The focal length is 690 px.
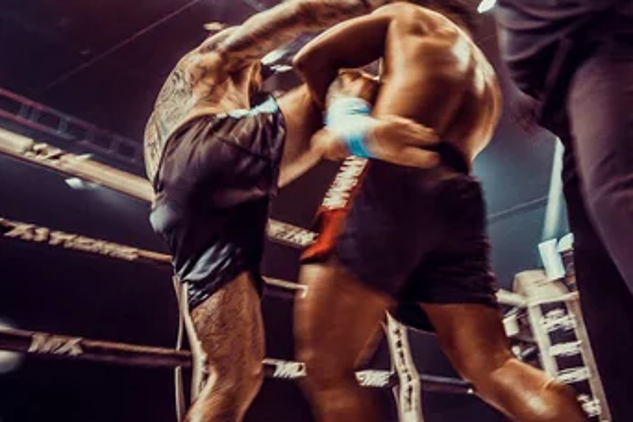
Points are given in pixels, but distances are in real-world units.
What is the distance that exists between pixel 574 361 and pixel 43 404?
17.8 feet

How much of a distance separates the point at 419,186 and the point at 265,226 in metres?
0.49

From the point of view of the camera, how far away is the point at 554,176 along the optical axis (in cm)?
836

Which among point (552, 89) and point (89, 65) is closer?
point (552, 89)

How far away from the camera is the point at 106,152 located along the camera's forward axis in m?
6.26

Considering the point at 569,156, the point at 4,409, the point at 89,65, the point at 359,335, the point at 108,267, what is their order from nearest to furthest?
1. the point at 569,156
2. the point at 359,335
3. the point at 4,409
4. the point at 108,267
5. the point at 89,65

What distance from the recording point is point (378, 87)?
174cm

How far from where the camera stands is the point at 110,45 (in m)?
6.11

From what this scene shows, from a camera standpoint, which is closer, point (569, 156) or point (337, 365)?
point (569, 156)

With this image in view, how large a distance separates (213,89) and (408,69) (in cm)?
62

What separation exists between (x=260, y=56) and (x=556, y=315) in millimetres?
2829

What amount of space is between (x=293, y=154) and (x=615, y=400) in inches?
44.9

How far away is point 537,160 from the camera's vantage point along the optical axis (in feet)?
27.7

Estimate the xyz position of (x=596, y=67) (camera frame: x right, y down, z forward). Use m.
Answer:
(0.46, -0.23, 1.10)

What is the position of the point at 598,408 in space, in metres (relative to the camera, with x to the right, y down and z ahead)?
(1.45, 1.01, 3.60)

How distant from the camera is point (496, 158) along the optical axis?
870 cm

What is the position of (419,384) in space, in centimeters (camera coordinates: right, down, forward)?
(43, 72, 294)

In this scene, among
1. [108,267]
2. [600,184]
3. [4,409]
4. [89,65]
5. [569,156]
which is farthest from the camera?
[89,65]

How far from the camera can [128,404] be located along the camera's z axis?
488 cm

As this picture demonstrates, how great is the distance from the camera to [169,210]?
176 centimetres

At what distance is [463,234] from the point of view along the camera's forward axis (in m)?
1.61

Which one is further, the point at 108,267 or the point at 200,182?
the point at 108,267

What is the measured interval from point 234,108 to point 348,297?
2.37 ft
